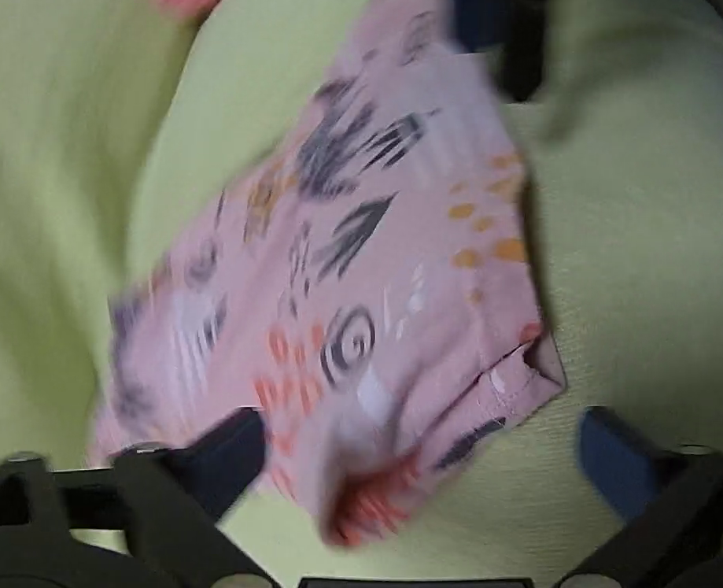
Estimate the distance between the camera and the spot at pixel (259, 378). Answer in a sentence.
The distance between the lens and the spot at pixel (259, 378) is 32.6 cm.
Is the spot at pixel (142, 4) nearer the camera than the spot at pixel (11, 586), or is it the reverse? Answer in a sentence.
Of the spot at pixel (142, 4) and the spot at pixel (11, 586), the camera is closer to the spot at pixel (11, 586).
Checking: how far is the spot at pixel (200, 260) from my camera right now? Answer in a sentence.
The camera sees the spot at pixel (200, 260) at a depth of 45.9 cm.
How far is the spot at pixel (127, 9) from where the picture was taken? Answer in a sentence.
The range from the camera to the spot at pixel (127, 9) is 78.1 cm.
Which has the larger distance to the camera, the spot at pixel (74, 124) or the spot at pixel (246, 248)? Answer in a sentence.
Between the spot at pixel (74, 124) and the spot at pixel (246, 248), the more distant from the lens is the spot at pixel (74, 124).
